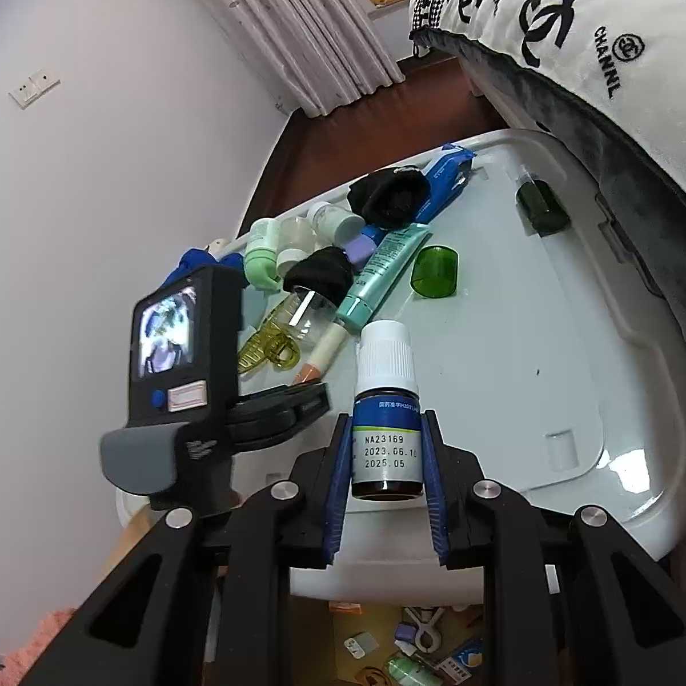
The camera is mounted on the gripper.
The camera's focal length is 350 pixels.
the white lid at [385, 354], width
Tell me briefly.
20 mm, roughly.
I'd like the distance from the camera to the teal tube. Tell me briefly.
Roughly 310 mm.
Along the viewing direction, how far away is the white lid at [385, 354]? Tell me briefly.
About 125 mm.
